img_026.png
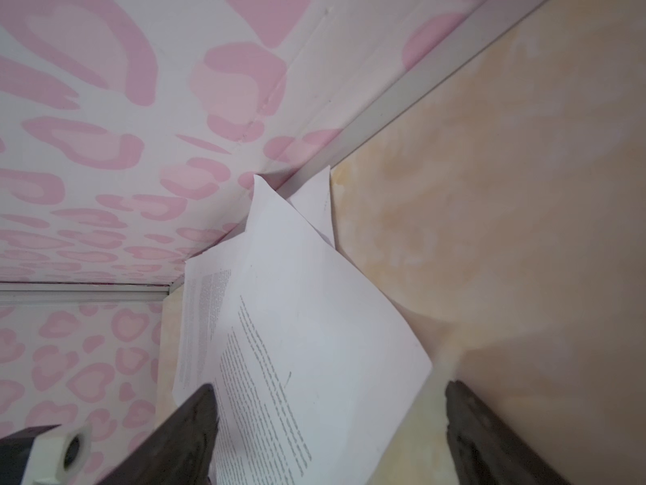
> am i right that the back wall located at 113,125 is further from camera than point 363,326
Yes.
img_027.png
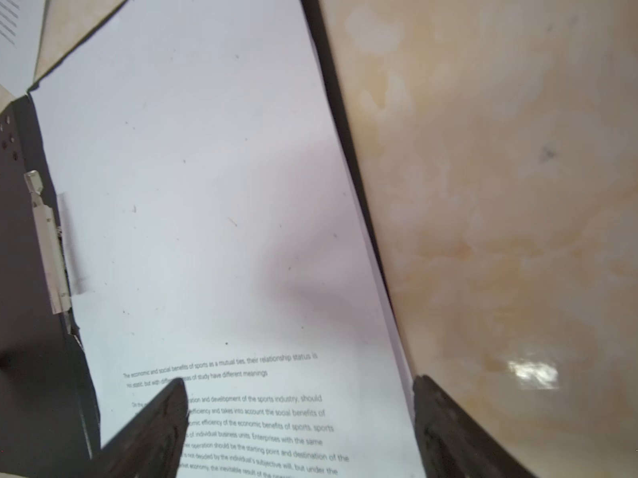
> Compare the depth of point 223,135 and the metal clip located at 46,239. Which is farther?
metal clip located at 46,239
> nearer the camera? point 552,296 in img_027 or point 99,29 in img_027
point 552,296 in img_027
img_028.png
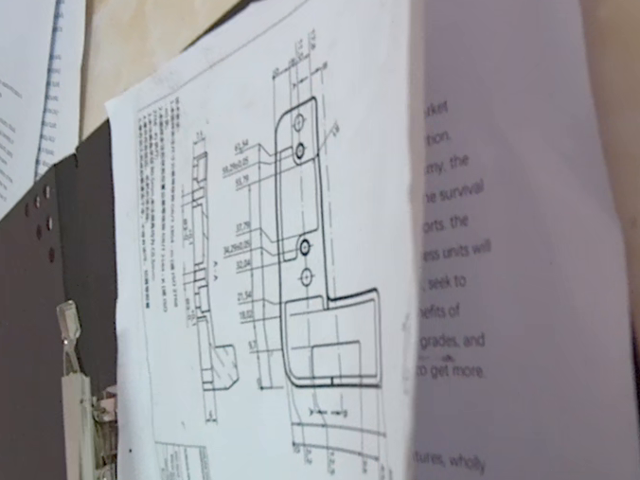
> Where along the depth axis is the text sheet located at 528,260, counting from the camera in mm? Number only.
130
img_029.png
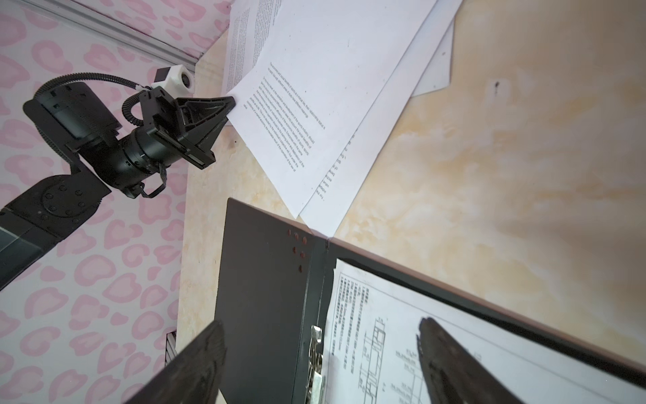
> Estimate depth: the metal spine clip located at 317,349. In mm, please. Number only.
227
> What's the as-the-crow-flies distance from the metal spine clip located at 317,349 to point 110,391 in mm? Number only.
731
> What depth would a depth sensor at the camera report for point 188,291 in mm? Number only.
545
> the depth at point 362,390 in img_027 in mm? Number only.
125
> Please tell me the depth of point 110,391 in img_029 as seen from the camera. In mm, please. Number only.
589
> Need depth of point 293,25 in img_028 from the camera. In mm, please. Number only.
189
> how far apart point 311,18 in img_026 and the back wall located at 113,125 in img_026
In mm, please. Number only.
146
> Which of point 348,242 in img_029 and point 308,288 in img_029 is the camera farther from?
point 308,288 in img_029
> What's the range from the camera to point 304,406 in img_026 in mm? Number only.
168
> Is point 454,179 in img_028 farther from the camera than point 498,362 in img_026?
Yes.
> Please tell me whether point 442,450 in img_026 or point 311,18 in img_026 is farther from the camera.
point 311,18 in img_026
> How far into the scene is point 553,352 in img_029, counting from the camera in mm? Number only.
112
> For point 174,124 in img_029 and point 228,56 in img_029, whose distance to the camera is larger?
point 228,56 in img_029
